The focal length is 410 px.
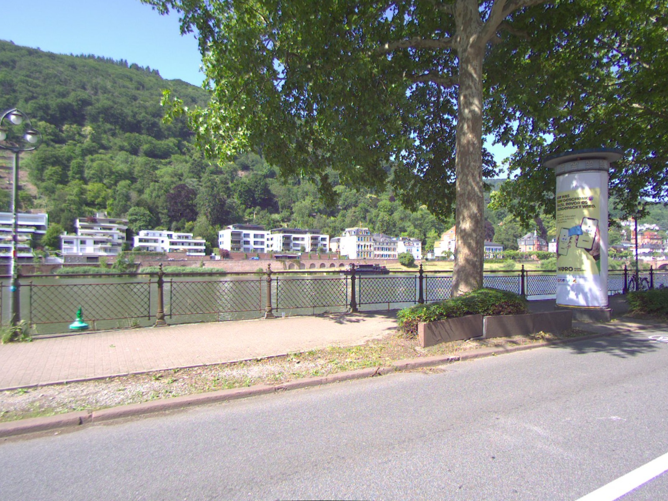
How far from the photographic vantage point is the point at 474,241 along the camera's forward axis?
9005 mm

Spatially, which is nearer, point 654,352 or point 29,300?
point 654,352

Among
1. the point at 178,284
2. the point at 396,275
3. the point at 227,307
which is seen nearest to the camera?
the point at 178,284

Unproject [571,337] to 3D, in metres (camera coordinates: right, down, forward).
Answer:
(4.89, 1.72, 8.53)

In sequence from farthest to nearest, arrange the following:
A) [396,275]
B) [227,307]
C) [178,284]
1. [396,275]
2. [227,307]
3. [178,284]

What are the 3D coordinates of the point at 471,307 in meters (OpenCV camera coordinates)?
(2.65, 1.06, 7.95)

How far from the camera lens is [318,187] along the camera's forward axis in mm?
10282

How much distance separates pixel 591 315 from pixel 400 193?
29.7 feet

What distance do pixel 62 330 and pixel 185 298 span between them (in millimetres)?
2473

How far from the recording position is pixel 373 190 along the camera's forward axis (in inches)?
702

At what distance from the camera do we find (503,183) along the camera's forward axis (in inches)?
868

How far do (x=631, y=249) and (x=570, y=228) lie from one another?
1061 cm

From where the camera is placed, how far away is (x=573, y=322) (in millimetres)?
9885

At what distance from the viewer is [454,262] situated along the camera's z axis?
9.07 metres

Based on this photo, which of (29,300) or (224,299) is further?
(224,299)

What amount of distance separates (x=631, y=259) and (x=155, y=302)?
65.6 ft

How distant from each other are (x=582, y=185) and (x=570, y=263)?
1979mm

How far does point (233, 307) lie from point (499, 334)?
582 centimetres

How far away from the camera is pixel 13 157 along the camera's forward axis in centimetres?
716

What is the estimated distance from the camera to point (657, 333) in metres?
8.80

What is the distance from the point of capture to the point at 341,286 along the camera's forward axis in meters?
11.3

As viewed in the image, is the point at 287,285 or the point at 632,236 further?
the point at 632,236

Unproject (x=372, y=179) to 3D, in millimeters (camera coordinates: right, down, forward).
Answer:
(1389, -2485, 14965)
